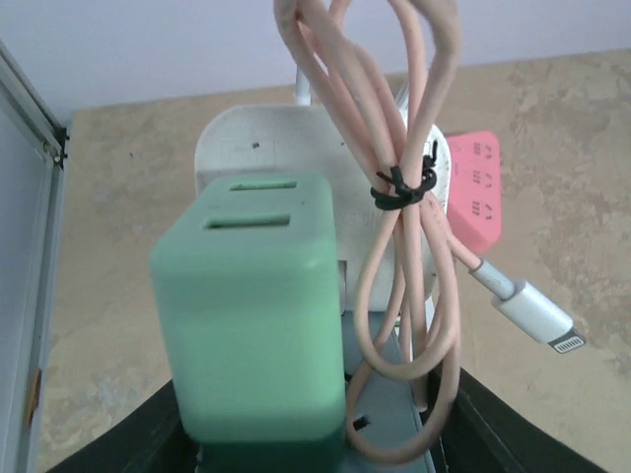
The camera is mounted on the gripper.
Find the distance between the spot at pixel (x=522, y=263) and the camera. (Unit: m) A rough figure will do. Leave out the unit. 0.40
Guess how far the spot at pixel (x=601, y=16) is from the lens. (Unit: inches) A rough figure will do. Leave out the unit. 21
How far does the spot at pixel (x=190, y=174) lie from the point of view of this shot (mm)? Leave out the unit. 431
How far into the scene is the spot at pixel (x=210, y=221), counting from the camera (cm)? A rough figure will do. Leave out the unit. 6
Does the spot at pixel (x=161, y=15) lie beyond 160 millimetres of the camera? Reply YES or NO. YES.
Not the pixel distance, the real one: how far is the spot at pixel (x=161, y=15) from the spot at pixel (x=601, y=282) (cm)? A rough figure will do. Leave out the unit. 54
